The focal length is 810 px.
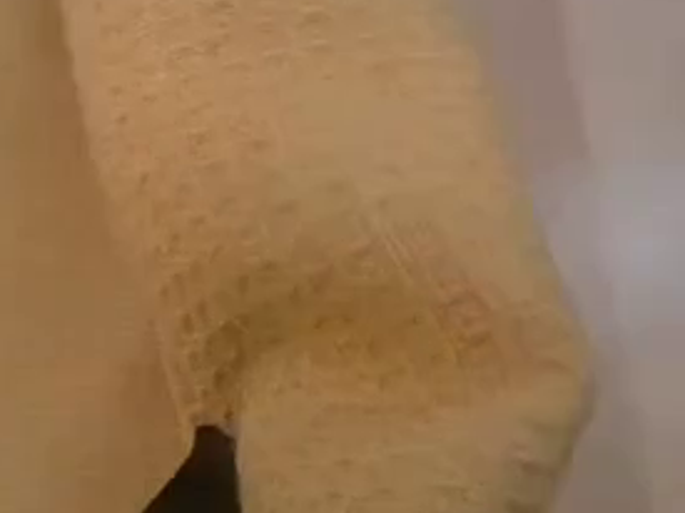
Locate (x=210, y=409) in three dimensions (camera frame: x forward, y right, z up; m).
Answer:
(0.104, -0.017, -0.020)

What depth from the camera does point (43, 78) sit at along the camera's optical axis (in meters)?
0.136

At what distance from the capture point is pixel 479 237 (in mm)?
102

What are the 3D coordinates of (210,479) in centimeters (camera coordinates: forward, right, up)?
(8.4, -1.4, -2.4)

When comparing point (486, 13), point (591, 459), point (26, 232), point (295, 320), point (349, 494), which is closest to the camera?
point (349, 494)

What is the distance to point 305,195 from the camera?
10.2 cm

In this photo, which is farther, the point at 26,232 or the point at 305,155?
the point at 26,232

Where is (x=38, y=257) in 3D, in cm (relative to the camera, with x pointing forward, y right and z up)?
(12.4, -4.9, 0.0)

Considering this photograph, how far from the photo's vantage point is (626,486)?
0.159 metres

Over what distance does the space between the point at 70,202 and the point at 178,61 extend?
0.035 meters

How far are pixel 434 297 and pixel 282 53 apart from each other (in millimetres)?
38

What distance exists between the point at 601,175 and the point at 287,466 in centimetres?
12.3

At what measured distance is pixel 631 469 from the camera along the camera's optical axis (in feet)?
0.529

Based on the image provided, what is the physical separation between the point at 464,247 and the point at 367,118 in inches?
0.82

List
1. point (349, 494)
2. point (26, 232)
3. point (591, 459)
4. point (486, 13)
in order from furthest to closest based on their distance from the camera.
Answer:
point (486, 13)
point (591, 459)
point (26, 232)
point (349, 494)

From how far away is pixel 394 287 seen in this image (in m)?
0.099

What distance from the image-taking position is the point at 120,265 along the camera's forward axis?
5.11 inches

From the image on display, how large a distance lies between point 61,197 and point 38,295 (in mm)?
18

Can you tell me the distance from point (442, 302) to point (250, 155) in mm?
30

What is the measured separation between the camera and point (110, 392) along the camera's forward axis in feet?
0.400

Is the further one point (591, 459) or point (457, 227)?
point (591, 459)

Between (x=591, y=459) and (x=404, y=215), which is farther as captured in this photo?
(x=591, y=459)

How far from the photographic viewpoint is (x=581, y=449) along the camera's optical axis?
0.518ft
